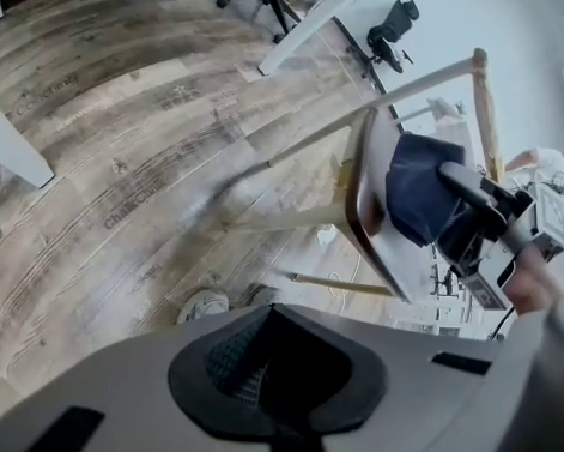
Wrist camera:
nearest to cam (the chair at (375,224)|the spot at pixel (141,226)) - The chair at (375,224).
estimated depth of the cloth at (417,188) - 21 cm.
depth to the spot at pixel (302,263) - 72 cm.
farther one between the spot at pixel (365,302) and the spot at pixel (228,353) - The spot at pixel (365,302).
camera-nearest of the spot at pixel (408,224) and the spot at pixel (144,261) - The spot at pixel (408,224).
range the cloth at (417,188) to the spot at pixel (408,224) - 5 cm.
distance from camera to the spot at pixel (236,342) - 7 cm.
Distance (the spot at pixel (236,342), the chair at (375,224)) - 21 cm.
